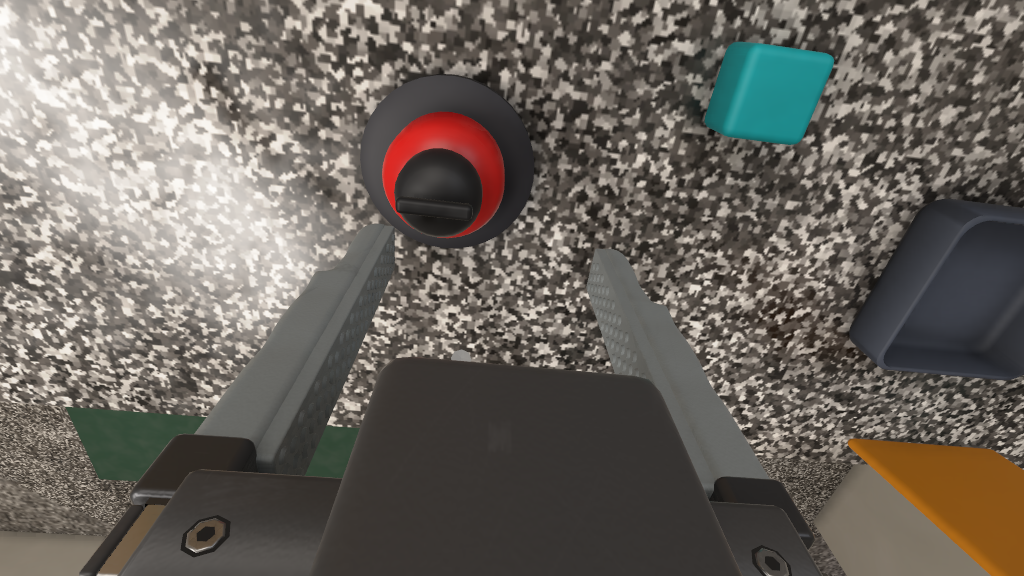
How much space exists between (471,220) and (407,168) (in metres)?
0.031

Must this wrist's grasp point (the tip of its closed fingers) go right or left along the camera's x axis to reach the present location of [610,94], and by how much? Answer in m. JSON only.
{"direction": "right", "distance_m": 0.050}

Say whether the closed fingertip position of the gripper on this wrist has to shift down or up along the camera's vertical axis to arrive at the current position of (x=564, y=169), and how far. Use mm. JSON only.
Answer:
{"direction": "up", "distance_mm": 46}

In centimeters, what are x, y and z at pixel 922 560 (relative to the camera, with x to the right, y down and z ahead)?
(107.3, 71.2, 120.9)

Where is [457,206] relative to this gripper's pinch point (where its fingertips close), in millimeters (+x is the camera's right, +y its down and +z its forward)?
(-13, -19, -1)

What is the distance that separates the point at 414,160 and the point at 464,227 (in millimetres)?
31

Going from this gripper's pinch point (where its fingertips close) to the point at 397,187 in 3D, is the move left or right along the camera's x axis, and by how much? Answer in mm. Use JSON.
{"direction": "left", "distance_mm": 37}

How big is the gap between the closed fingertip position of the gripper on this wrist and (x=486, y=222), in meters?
0.042

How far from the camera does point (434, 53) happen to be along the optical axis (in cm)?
19.6

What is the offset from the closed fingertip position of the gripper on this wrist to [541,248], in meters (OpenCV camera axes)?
(0.022, -0.010, 0.074)

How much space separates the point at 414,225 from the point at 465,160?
0.105 ft

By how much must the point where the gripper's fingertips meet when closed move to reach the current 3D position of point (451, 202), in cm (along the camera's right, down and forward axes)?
(-1.6, -2.0, 0.0)

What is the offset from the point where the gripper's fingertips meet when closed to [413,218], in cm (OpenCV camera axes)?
(-3.1, -1.6, 0.9)

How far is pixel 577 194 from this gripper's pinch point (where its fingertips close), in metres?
0.079

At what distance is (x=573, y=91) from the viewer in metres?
0.204

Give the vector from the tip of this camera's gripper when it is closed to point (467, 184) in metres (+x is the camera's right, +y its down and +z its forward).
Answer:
(-0.010, -0.028, 0.005)

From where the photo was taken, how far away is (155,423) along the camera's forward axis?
1290mm

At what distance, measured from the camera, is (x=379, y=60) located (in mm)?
196

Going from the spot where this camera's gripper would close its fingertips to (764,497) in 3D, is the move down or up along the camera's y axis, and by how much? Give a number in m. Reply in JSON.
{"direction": "down", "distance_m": 0.046}

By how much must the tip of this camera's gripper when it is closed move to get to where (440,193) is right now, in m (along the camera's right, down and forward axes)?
(-0.020, -0.024, 0.002)
